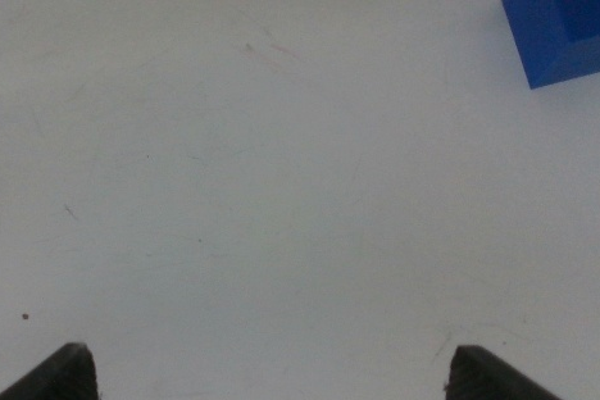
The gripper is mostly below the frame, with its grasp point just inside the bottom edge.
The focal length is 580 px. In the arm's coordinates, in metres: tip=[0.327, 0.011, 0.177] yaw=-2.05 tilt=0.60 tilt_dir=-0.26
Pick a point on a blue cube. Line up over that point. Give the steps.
Blue cube: at (580, 40)
Spot straight below the gripper: (302, 379)
Offset right in the picture ≈ 0.118 m
Offset up in the picture ≈ 0.137 m
Picture right, in the arm's axes = (cos(yaw), sin(yaw)) = (cos(-2.05), sin(-2.05)) = (-0.461, -0.887)
Picture up, in the arm's axes = (-sin(yaw), cos(yaw)) = (0.887, -0.461)
Move = offset right × picture right + offset up × picture up = 0.118 × (-0.461, -0.887) + 0.137 × (0.887, -0.461) = (0.067, -0.168) m
New position = tip + move = (0.327, 0.011) + (0.067, -0.168) = (0.394, -0.157) m
Distance to move = √(0.067² + (-0.168)²) = 0.181 m
Lined up before the move (within 0.02 m)? 0.181 ≥ 0.02, so no
